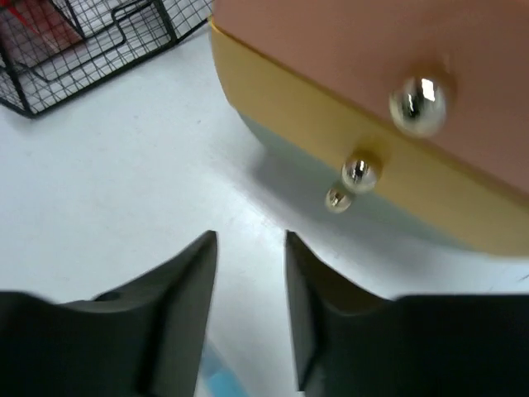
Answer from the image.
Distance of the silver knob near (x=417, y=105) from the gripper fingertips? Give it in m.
0.087
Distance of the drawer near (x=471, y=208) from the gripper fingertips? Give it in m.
0.105
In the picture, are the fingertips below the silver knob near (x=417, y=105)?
yes
